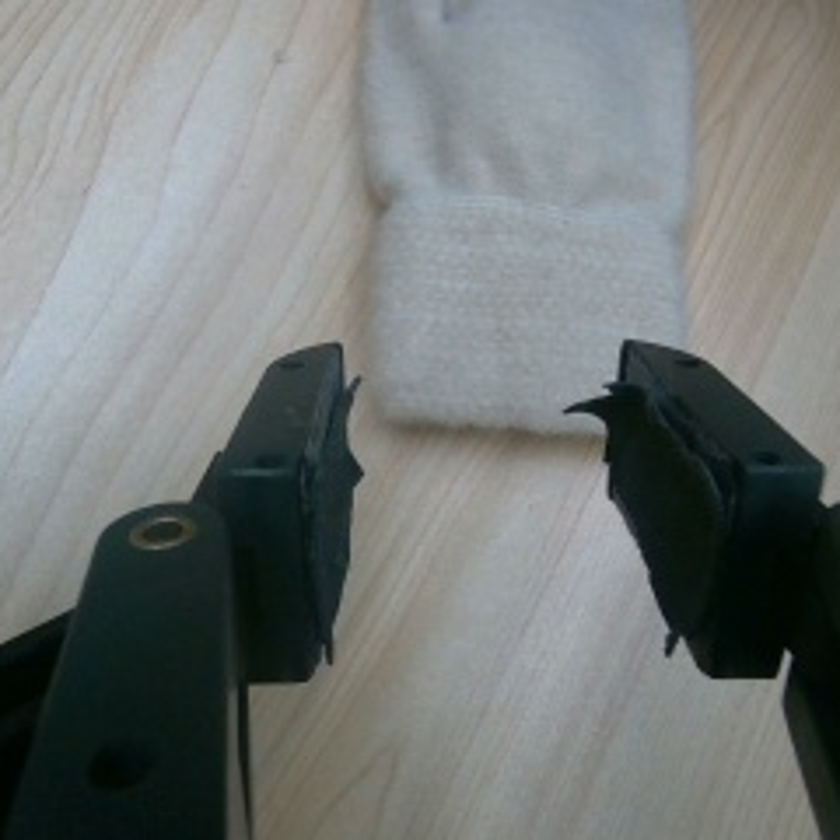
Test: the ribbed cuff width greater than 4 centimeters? Yes.
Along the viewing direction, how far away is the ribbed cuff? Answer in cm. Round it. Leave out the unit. 18
